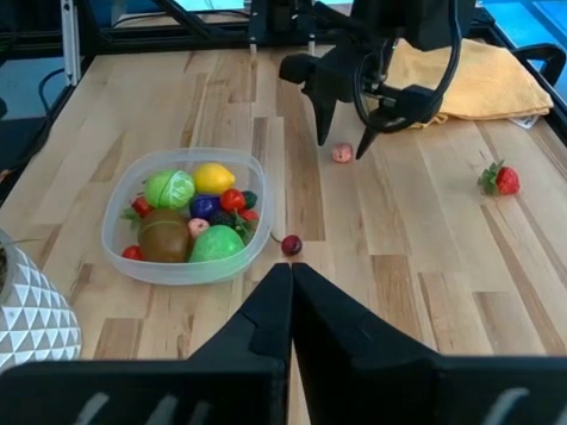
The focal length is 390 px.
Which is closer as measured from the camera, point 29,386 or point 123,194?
point 29,386

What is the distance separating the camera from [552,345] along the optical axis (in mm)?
344

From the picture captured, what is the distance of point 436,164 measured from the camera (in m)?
0.495

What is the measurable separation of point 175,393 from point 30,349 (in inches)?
11.74

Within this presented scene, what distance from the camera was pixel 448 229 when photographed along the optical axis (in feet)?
1.403

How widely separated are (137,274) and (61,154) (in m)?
0.272

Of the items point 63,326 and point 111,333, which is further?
point 111,333

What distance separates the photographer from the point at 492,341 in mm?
346

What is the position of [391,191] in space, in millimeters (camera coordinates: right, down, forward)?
(126, -25, 464)

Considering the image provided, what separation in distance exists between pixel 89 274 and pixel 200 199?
0.141m

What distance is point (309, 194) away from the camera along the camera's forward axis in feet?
1.519

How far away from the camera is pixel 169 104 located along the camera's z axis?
0.595 meters

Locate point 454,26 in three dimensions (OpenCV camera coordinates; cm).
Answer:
(15.9, -17.3, 36.9)

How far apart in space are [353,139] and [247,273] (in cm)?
24.8

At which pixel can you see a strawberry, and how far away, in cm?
(500, 180), 44.6 cm

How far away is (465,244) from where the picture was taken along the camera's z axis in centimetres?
41.3

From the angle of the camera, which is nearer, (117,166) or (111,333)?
(111,333)

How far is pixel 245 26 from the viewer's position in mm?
727
